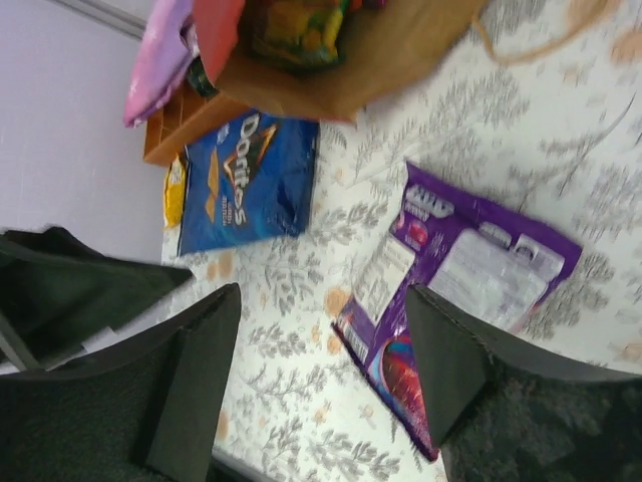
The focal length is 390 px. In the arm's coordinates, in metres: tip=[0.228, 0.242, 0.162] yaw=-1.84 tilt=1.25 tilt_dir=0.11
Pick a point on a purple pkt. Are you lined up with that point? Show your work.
Purple pkt: pixel (494, 260)
Spot straight below the gripper: (486, 306)
Gap right in the image ≈ 0.006 m
Gap up in the image ≈ 0.027 m
Image right, in the arm's axes = (cos(yaw), sin(yaw)) = (cos(-1.84), sin(-1.84)) = (-0.266, -0.964)
Image up, in the arm's axes = (-sin(yaw), cos(yaw)) = (0.964, -0.266)
Move = gap right × image right + gap up × image up = 0.006 × (-0.266, -0.964) + 0.027 × (0.964, -0.266) = (0.024, -0.013) m
Target = tip + move = (0.228, 0.242) + (0.024, -0.013) = (0.252, 0.229) m
Distance to move = √(0.024² + (-0.013)²) = 0.027 m
Lined up (within 0.02 m)? 0.027 ≥ 0.02, so no
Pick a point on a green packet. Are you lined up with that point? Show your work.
Green packet: pixel (295, 30)
Spot straight below the gripper: (486, 306)
Gap right in the image ≈ -0.163 m
Gap up in the image ≈ 0.282 m
Image right, in the arm's axes = (cos(yaw), sin(yaw)) = (cos(-1.84), sin(-1.84)) = (-0.266, -0.964)
Image up, in the arm's axes = (-sin(yaw), cos(yaw)) = (0.964, -0.266)
Move = gap right × image right + gap up × image up = -0.163 × (-0.266, -0.964) + 0.282 × (0.964, -0.266) = (0.315, 0.082) m
Target = tip + move = (0.228, 0.242) + (0.315, 0.082) = (0.543, 0.324) m
Distance to move = √(0.315² + 0.082²) = 0.325 m
Lined up (within 0.02 m)? 0.325 ≥ 0.02, so no
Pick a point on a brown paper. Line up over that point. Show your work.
Brown paper: pixel (391, 45)
Spot straight below the gripper: (486, 306)
Gap right in the image ≈ -0.072 m
Gap up in the image ≈ 0.229 m
Image right, in the arm's axes = (cos(yaw), sin(yaw)) = (cos(-1.84), sin(-1.84)) = (-0.266, -0.964)
Image up, in the arm's axes = (-sin(yaw), cos(yaw)) = (0.964, -0.266)
Move = gap right × image right + gap up × image up = -0.072 × (-0.266, -0.964) + 0.229 × (0.964, -0.266) = (0.240, 0.008) m
Target = tip + move = (0.228, 0.242) + (0.240, 0.008) = (0.468, 0.250) m
Distance to move = √(0.240² + 0.008²) = 0.240 m
Lined up already (within 0.02 m)? 0.240 ≥ 0.02, so no
